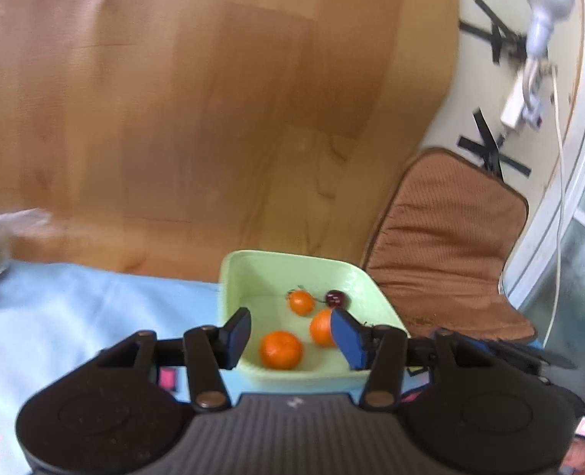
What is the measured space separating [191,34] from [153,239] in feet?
0.797

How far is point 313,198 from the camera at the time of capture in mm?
352

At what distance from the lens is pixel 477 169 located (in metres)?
0.355

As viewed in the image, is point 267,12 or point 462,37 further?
point 462,37

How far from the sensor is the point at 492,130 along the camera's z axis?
1.107 ft

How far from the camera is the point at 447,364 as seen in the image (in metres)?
0.069

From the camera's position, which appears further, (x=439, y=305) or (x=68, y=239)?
(x=439, y=305)

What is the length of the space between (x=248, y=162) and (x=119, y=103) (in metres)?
0.163

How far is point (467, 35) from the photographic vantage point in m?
0.258

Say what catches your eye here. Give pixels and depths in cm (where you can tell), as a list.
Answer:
- small orange tomato (301, 302): 30.5 cm
- wooden board (212, 119): 26.7 cm
- plastic bag (5, 230)
- dark cherry (336, 299): 32.8 cm
- light green basket (227, 276): 26.8 cm
- cartoon-printed blue cloth (78, 302): 22.8 cm

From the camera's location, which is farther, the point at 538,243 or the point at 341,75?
the point at 538,243

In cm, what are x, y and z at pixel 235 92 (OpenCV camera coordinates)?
(-5.7, -14.5, 25.4)

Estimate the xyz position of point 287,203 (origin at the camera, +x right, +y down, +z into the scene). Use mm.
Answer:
(-6, -41, 349)

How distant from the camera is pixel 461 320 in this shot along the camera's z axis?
35.7 cm

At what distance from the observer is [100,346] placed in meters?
0.197

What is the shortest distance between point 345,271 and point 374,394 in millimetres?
291

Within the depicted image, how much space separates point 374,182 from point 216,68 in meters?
0.233

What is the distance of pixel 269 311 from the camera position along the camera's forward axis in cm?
30.8
